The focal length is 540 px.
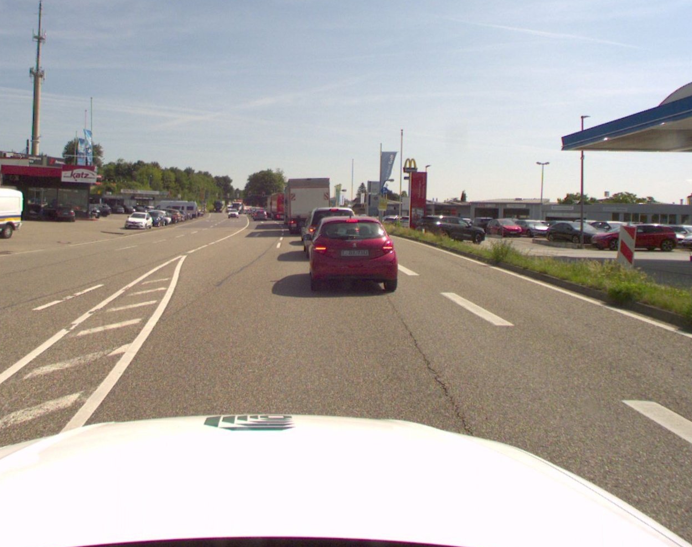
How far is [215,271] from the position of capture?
14.1m

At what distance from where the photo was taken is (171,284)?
11.3m

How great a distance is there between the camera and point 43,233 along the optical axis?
29786 millimetres

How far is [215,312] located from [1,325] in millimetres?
3110

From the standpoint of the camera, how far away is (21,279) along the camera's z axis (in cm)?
1172

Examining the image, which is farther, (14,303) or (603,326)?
(14,303)

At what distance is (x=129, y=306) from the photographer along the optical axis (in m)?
8.52

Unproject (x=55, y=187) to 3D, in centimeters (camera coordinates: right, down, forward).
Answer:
(-2831, -803, 4718)

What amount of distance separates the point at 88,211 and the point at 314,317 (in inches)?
1916

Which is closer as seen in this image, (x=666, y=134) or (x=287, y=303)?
(x=287, y=303)

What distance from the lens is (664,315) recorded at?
865cm

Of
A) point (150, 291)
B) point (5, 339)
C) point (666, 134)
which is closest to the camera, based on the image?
point (5, 339)

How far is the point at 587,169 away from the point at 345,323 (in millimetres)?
33269

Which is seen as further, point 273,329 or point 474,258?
point 474,258

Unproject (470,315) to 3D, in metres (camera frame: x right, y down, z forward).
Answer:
(1.69, 0.57, 8.48)

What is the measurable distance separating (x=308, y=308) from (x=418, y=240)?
68.8 ft

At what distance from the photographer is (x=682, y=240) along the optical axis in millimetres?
35131

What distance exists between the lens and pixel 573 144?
2775 cm

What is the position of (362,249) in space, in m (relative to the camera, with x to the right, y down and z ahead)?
(0.20, -0.48, 10.50)

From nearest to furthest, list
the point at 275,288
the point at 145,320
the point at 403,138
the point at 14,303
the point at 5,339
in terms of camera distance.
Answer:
the point at 5,339
the point at 145,320
the point at 14,303
the point at 275,288
the point at 403,138

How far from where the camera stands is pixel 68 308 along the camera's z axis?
8337 millimetres

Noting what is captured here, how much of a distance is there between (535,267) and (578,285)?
2.67 m

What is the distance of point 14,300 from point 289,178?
85.6 ft
